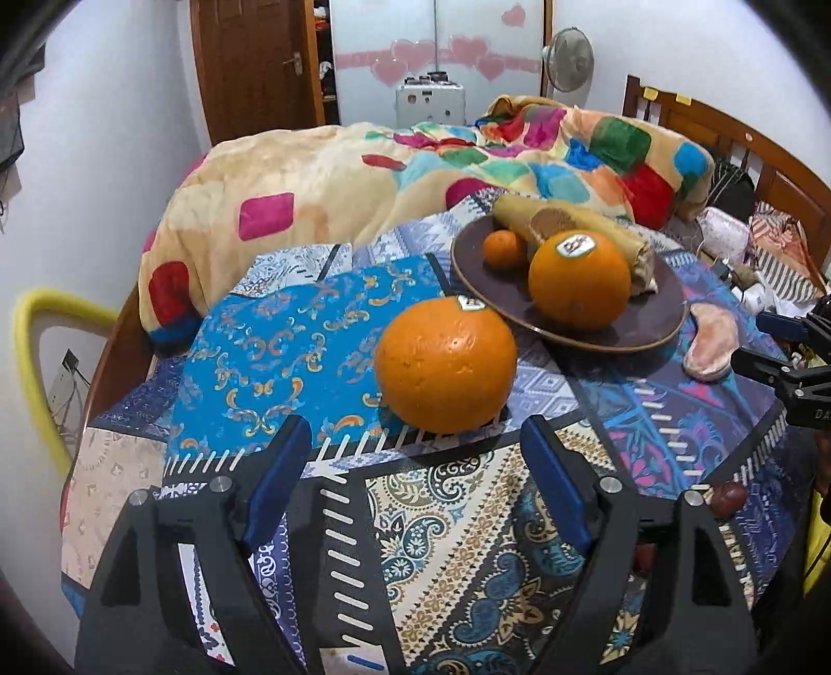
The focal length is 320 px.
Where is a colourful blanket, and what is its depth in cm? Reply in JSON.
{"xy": [416, 172], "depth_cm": 43.3}
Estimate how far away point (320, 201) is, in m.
0.42
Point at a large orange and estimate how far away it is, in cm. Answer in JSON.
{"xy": [446, 365], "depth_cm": 11.9}
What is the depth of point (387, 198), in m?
0.44
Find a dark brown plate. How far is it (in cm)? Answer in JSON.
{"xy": [644, 333], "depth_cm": 17.1}
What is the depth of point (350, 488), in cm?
13.3
